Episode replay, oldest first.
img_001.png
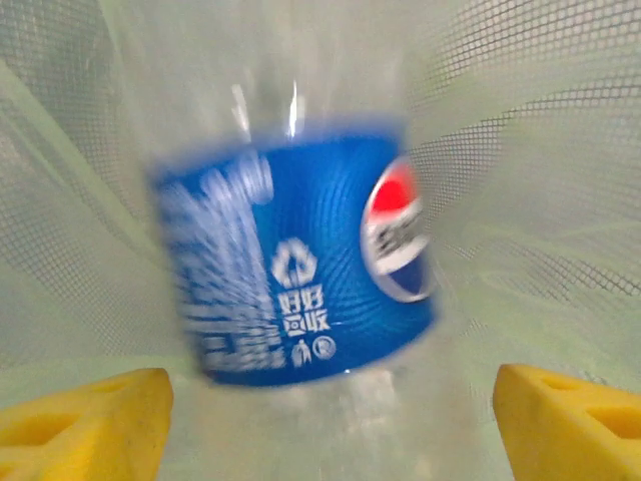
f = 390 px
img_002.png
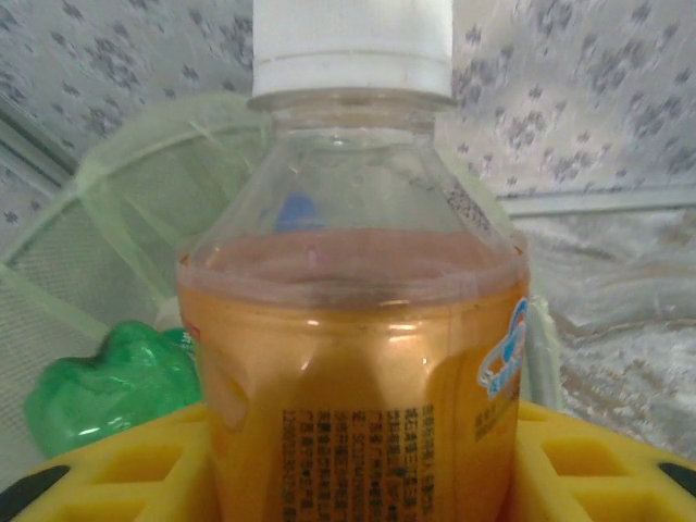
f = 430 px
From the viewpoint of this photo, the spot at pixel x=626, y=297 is 0.423 m away.
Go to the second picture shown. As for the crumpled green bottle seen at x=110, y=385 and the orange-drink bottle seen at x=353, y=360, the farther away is the crumpled green bottle.
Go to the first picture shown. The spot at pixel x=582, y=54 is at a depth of 0.135 m.
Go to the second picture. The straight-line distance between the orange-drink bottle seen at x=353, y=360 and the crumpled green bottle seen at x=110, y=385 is 0.147 m.
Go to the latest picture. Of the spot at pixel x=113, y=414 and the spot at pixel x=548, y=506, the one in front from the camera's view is the spot at pixel x=548, y=506.
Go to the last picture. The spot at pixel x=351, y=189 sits 0.066 m from the camera.
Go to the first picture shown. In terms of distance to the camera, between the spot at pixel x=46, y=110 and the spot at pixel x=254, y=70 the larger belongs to the spot at pixel x=254, y=70.
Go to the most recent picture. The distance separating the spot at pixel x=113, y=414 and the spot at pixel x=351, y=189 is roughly 0.148 m.
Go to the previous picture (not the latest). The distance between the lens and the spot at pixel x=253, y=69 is 0.227 m.
